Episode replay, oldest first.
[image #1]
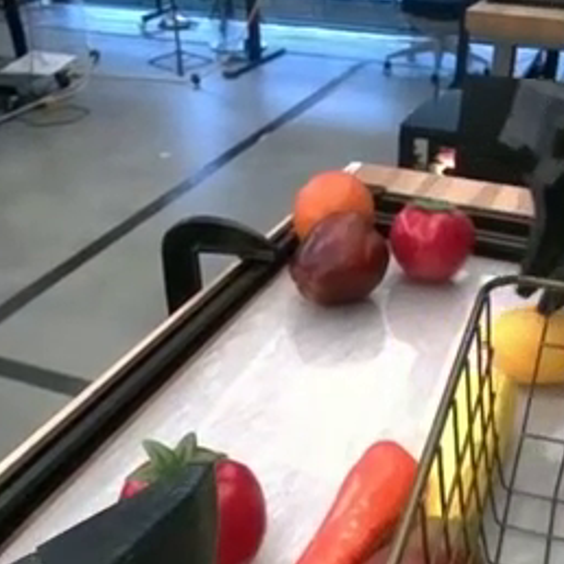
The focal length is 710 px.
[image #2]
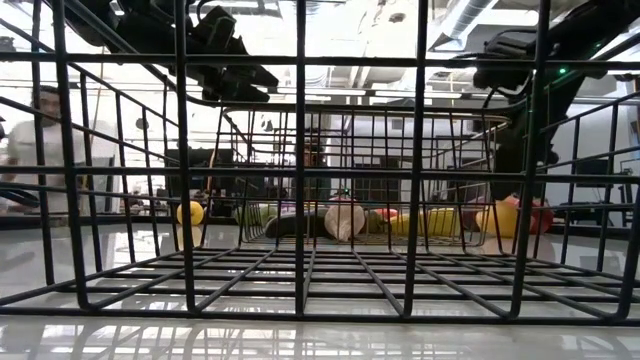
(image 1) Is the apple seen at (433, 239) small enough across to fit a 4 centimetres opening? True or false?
false
